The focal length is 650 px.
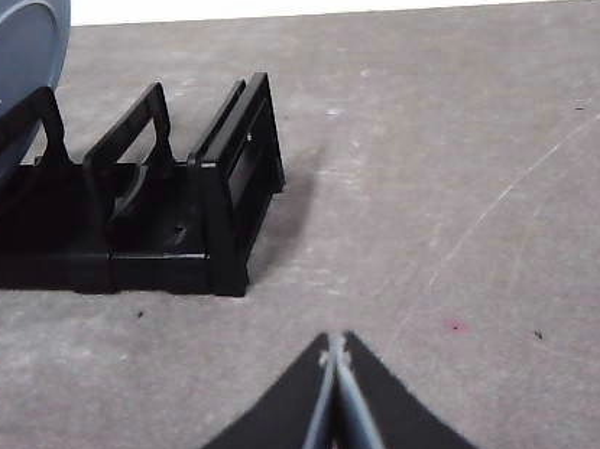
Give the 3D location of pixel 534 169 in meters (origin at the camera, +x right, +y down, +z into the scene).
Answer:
(0.151, -0.035, 0.412)

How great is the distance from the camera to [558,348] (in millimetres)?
283

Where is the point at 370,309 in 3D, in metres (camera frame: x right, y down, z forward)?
(0.035, 0.042, 0.321)

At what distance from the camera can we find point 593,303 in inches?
11.96

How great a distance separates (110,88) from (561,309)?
1.546 ft

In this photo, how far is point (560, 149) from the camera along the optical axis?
1.410 ft

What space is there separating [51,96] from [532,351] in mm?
322

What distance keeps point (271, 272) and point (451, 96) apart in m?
0.25

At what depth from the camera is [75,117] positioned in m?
0.58

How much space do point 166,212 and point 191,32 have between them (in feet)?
1.34

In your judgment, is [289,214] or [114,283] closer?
[114,283]

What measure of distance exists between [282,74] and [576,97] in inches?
10.23

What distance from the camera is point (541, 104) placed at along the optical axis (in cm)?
49.2

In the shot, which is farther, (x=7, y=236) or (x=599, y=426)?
(x=7, y=236)

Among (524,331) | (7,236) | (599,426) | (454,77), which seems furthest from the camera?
(454,77)

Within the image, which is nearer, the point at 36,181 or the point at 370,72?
the point at 36,181

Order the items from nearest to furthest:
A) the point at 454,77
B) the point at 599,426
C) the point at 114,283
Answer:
the point at 599,426, the point at 114,283, the point at 454,77

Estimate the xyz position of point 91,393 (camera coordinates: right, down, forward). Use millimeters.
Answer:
(-93, 76, 298)

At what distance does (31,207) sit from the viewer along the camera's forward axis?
1.343ft

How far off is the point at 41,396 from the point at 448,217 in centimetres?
23.3

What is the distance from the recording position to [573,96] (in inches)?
19.60

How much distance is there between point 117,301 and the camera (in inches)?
13.88

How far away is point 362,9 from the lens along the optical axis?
0.76 meters
